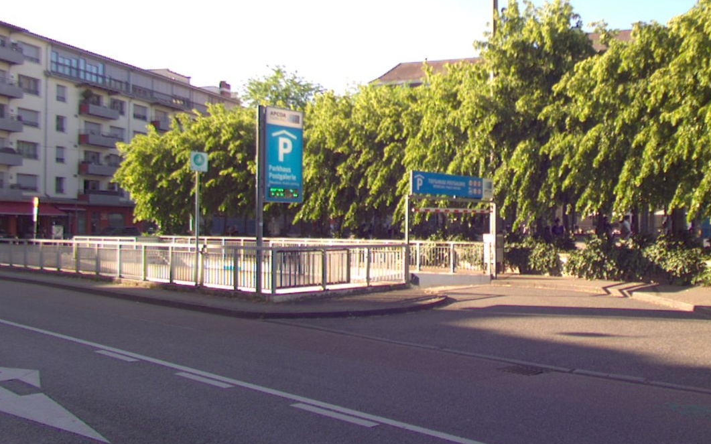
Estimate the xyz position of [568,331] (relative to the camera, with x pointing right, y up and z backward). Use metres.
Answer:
(3.34, -1.66, -10.16)

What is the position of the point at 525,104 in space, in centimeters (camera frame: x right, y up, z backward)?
(492, 330, -1877)

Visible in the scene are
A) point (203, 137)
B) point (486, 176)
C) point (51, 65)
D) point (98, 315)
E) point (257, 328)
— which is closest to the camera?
point (257, 328)

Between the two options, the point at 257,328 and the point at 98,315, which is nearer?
the point at 257,328

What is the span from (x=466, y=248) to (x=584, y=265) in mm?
7018

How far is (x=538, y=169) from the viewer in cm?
1900

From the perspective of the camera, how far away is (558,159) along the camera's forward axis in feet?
59.2

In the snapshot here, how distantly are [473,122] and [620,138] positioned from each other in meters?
4.78

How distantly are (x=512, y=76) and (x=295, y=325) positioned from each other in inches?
432

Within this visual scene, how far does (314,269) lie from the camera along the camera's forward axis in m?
14.4

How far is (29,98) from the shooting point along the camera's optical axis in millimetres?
62409

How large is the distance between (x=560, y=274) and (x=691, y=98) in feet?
21.4

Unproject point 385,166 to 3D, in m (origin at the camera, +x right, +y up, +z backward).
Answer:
(1.27, 2.16, -26.66)

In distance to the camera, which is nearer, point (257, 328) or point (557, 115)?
point (257, 328)

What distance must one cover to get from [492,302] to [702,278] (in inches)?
203

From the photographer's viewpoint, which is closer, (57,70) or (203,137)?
(203,137)

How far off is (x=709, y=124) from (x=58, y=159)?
6287 centimetres

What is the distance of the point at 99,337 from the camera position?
33.3 feet

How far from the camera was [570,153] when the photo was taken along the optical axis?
56.4ft

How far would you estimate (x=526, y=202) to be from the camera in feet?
63.2

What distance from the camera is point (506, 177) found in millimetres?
19493

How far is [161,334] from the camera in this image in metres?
10.6

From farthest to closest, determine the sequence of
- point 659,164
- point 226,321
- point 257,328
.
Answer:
point 659,164 → point 226,321 → point 257,328
